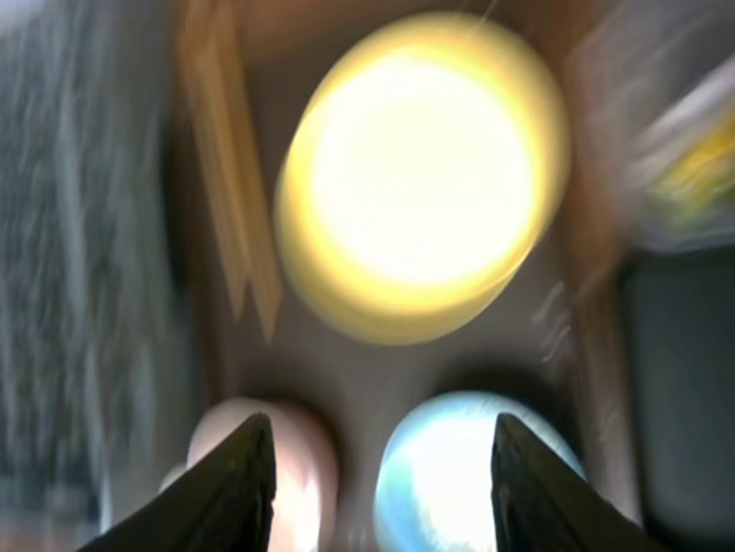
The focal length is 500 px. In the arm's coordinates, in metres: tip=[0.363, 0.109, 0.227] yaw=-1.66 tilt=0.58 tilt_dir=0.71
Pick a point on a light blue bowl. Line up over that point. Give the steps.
Light blue bowl: pixel (434, 514)
Spot straight below the gripper: (538, 318)
Error right in the picture ≈ -0.057 m
Error up in the picture ≈ -0.125 m
Picture right, in the arm's axes = (cos(yaw), sin(yaw)) = (cos(-1.66), sin(-1.66)) = (-0.089, -0.996)
Picture up, in the arm's axes = (-sin(yaw), cos(yaw)) = (0.996, -0.089)
Move = error right * picture right + error up * picture up = -0.057 * (-0.089, -0.996) + (-0.125) * (0.996, -0.089) = (-0.119, 0.068) m
Goal = tip + move = (0.363, 0.109) + (-0.119, 0.068) = (0.244, 0.177) m
Length of the move = sqrt((-0.119)^2 + 0.068^2) = 0.137 m
Already lined up (within 0.02 m)? 0.137 >= 0.02, so no
